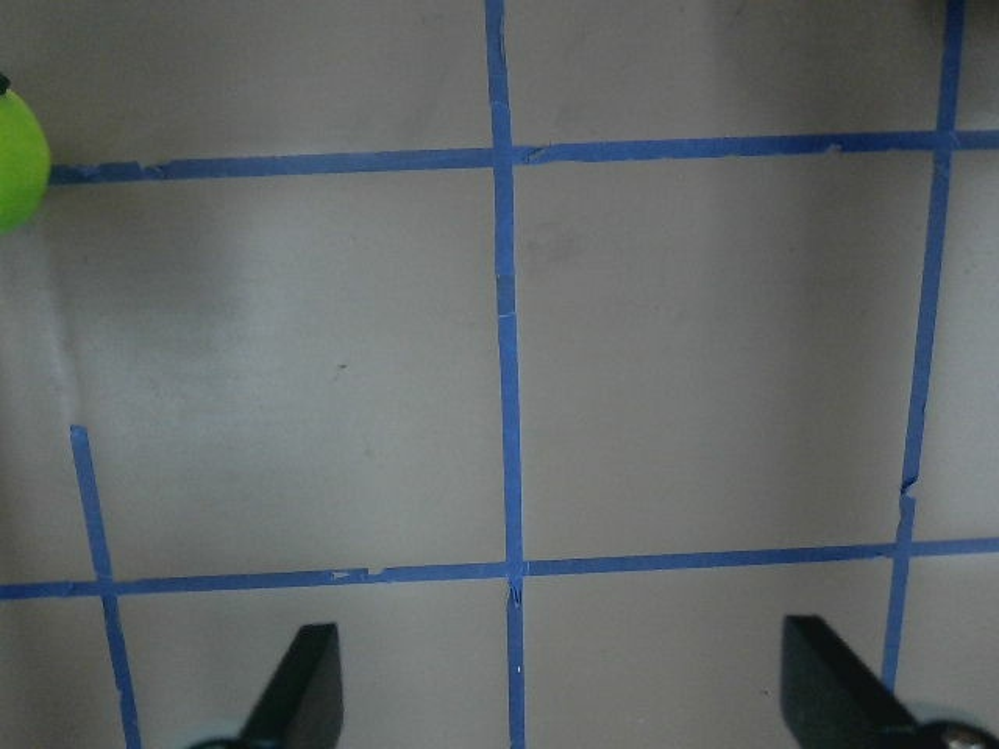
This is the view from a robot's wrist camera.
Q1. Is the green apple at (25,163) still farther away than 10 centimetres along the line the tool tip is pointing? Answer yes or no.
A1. Yes

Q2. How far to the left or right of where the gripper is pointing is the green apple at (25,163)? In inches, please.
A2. Left by 9.3 inches

